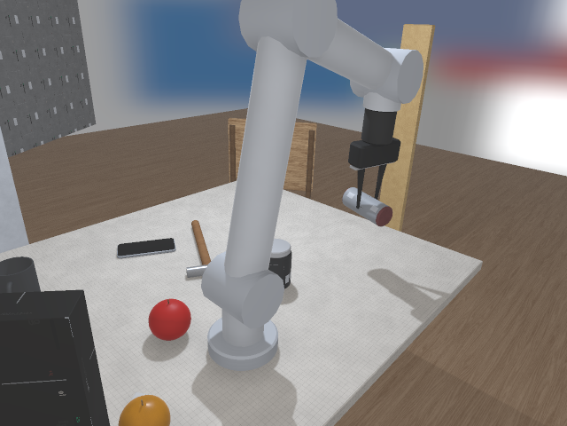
### Which has the larger distance to the camera, the hammer at (201, 250) or the surface at (16, 382)? Tell me briefly.
Farther: the hammer at (201, 250)

### the depth at the can at (368, 207)? Tell me briefly.
Depth: 100.1 cm.

### I'd like the distance from the camera to the phone at (145, 248). Tell me briefly.
About 117.9 cm from the camera.

### distance from camera to the surface at (44, 422)? Tell me briefly.
Looks like 53.0 cm.

### Does the surface at (545, 303) lie farther from the camera than the surface at (274, 327)?
Yes

